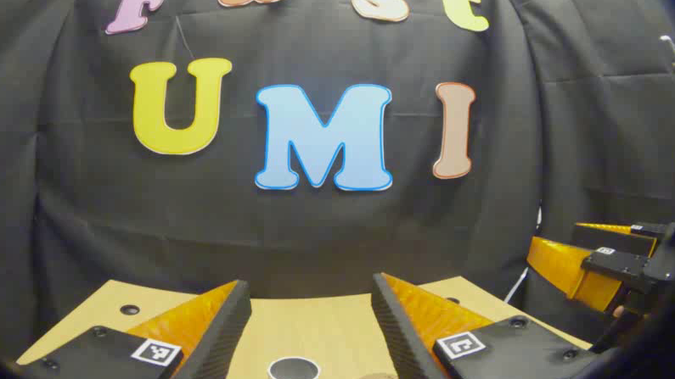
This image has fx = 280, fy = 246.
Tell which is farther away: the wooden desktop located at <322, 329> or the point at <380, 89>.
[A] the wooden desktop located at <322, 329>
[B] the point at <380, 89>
B
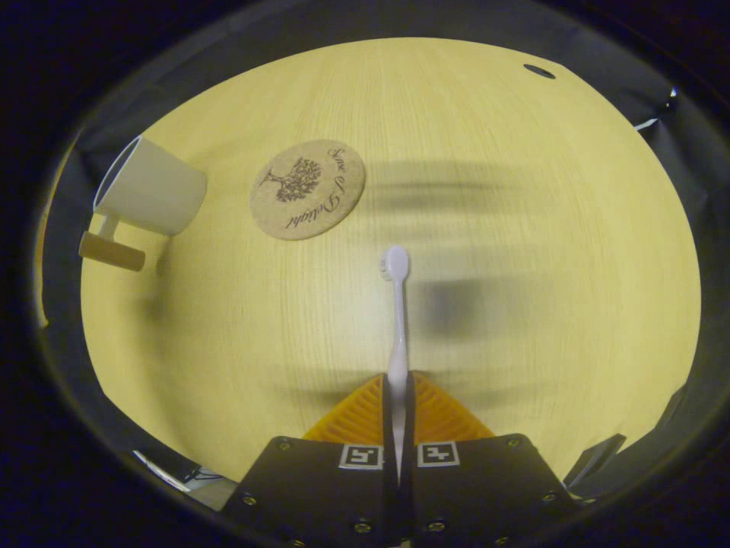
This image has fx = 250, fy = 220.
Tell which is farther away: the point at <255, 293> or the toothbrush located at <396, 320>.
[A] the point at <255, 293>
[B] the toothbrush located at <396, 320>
A
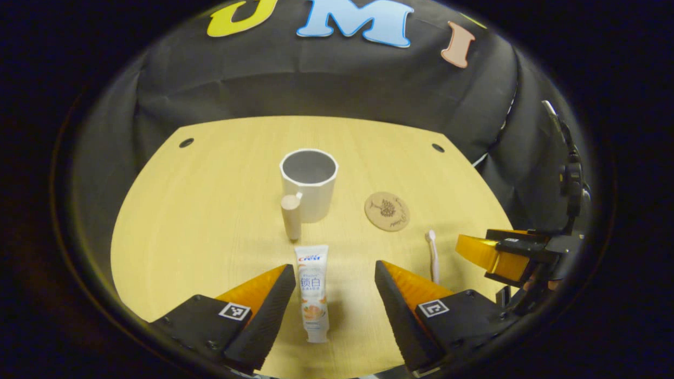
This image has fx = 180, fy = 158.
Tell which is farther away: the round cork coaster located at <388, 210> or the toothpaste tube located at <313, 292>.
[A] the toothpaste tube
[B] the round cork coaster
B
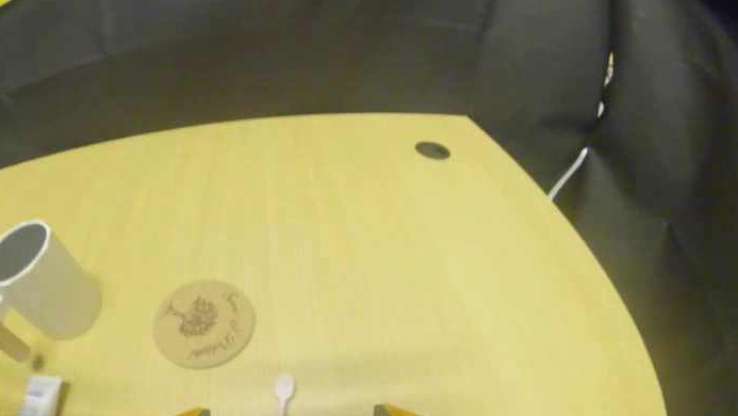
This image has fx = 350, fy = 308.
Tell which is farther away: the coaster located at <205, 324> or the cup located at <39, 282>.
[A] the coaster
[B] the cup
A
